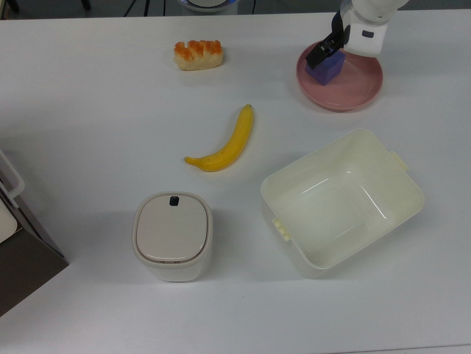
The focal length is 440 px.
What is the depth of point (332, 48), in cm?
87.7
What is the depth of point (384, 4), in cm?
70.6
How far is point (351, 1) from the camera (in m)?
0.759
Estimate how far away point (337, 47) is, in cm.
88.8
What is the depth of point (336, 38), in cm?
85.3
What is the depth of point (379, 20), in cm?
75.6
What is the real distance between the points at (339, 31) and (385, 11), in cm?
11.5
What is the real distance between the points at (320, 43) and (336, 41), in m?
0.032
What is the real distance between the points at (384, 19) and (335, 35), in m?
0.113
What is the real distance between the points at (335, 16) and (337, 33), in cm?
3.0
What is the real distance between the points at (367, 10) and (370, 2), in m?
0.019
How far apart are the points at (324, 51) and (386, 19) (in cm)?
13.9
